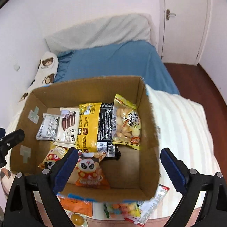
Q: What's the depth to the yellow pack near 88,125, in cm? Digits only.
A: 27
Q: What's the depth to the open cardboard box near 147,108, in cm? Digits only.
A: 22
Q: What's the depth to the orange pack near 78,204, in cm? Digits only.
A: 20
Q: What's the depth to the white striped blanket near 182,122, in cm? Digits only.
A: 28
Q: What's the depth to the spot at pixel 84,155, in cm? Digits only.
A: 22
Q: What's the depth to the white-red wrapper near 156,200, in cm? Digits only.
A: 19
